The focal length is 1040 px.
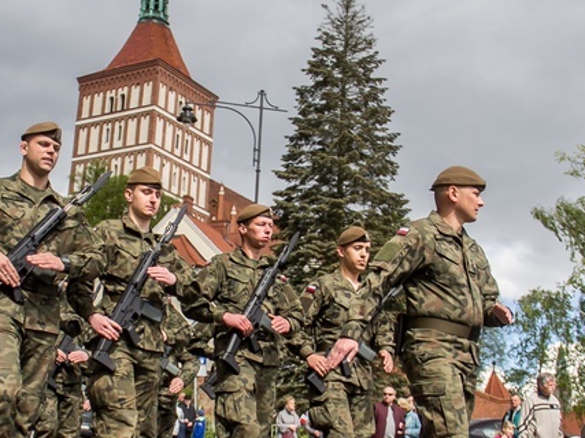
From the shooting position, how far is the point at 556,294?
48.5 m

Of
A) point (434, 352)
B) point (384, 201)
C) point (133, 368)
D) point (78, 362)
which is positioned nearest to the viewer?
point (434, 352)

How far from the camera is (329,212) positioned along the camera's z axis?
125 ft

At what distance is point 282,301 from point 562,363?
45.7 meters

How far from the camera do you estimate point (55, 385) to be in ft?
34.6

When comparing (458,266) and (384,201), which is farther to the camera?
(384,201)

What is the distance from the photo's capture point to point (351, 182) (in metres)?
39.0

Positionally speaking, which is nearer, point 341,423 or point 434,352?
point 434,352

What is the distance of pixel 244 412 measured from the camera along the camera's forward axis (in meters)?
7.37

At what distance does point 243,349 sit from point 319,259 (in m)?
28.9

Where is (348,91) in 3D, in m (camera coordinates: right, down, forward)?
(2.21, -5.03, 41.20)

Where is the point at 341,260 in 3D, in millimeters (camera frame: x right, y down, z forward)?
(437, 371, 9224)

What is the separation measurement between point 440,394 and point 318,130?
1347 inches

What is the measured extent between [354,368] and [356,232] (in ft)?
4.51

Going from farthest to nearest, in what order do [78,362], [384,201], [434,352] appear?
[384,201], [78,362], [434,352]

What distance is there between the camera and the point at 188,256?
77.3 metres

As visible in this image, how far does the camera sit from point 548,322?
62.7 meters

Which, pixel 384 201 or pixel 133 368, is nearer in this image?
pixel 133 368

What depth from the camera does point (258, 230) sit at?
8.13 metres

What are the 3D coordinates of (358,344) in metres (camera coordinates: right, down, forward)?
(0.36, 0.69, 5.70)

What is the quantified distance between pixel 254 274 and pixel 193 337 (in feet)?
12.3

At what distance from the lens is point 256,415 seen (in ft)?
24.7

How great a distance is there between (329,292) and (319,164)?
30.0 meters
